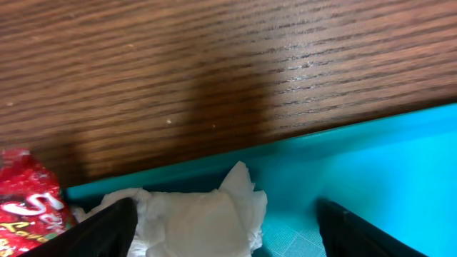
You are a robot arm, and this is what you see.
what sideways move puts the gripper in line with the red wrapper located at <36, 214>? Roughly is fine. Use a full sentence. In the left-right direction, the red wrapper located at <36, 214> is displaced from the claw by 0.08 m to the left.
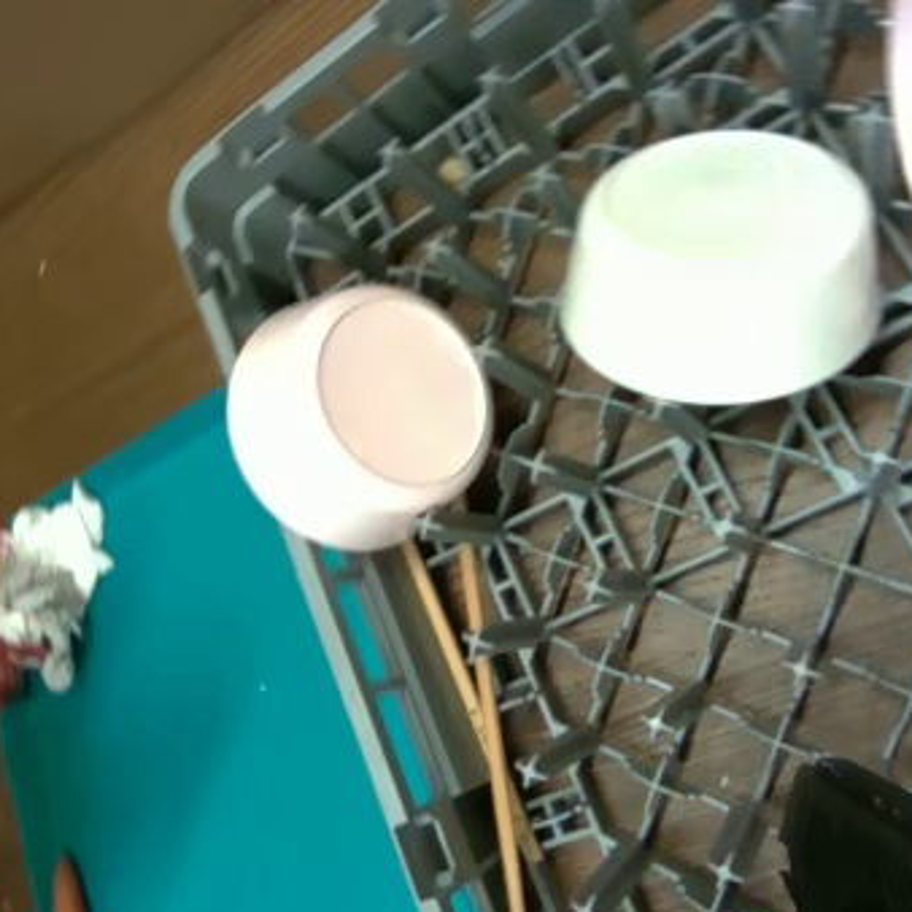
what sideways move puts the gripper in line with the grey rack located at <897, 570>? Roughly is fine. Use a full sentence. In the left-right direction, the grey rack located at <897, 570> is displaced from the claw by 0.21 m to the right.
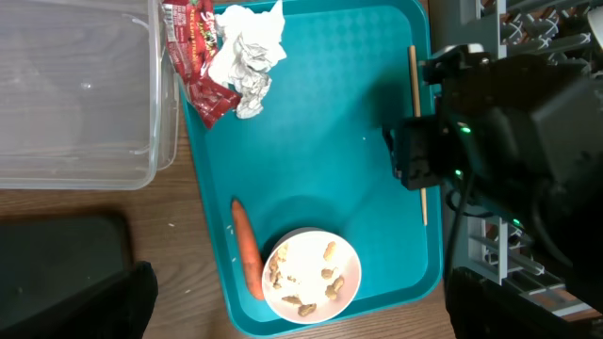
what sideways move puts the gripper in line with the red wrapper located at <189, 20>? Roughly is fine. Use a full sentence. In the left-right direction, the red wrapper located at <189, 20> is displaced from the claw by 0.11 m to the left.
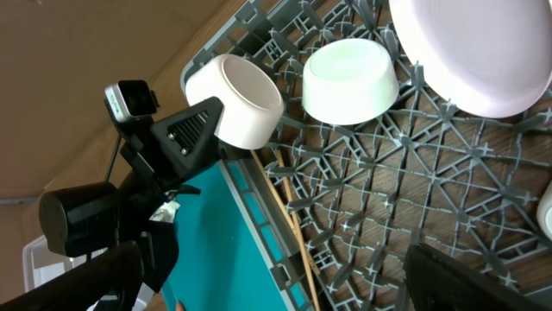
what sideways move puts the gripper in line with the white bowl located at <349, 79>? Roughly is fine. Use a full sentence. In the left-right direction, the white bowl located at <349, 79> is displaced from the claw by 0.08 m to the right.
